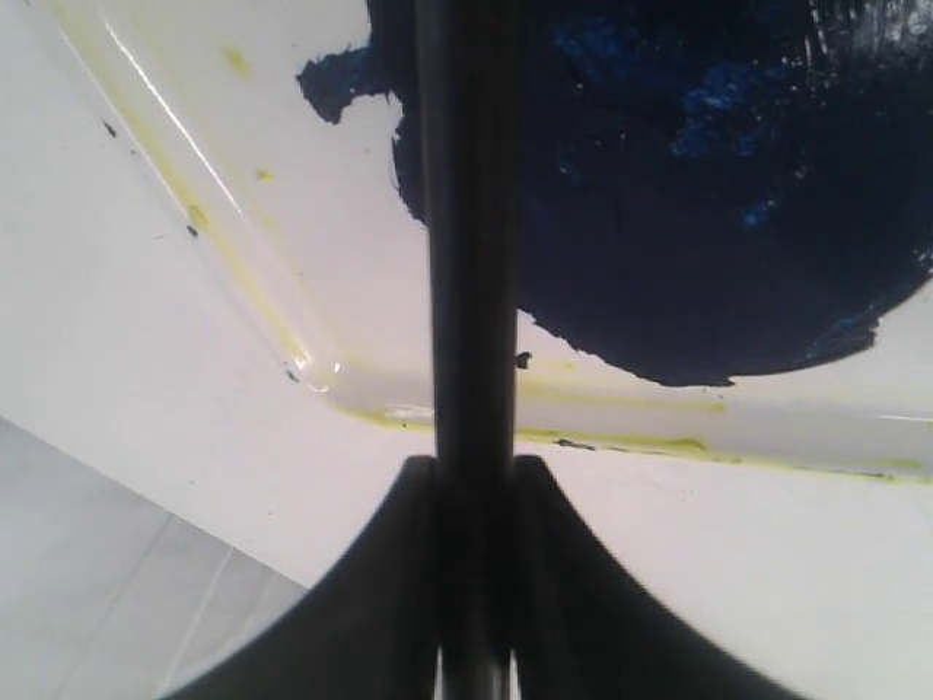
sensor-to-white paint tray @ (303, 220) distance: 202 mm
